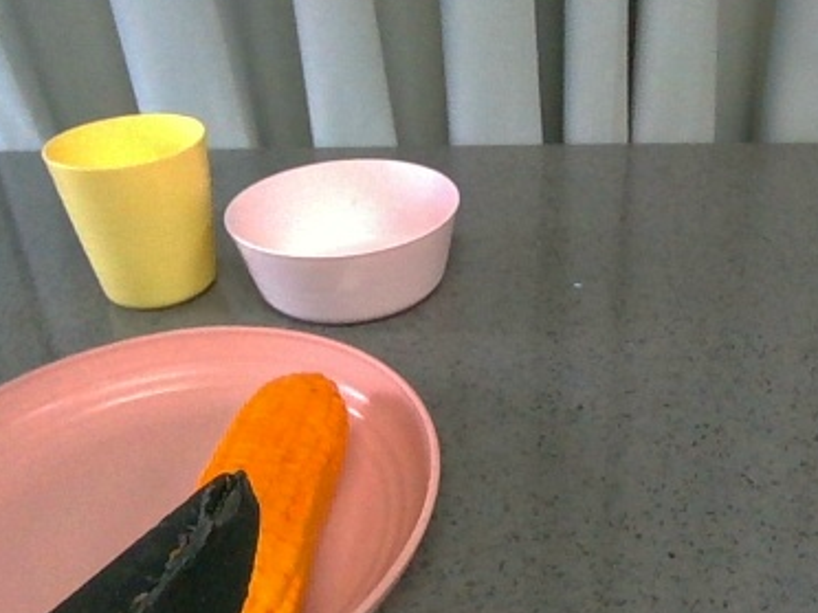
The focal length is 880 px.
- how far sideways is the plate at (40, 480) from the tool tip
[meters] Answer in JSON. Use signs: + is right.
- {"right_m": -0.189}
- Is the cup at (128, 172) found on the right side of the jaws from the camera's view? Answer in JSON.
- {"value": false}
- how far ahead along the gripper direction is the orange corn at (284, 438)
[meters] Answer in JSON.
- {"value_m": 0.162}
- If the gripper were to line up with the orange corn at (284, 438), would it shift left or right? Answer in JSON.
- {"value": "left"}
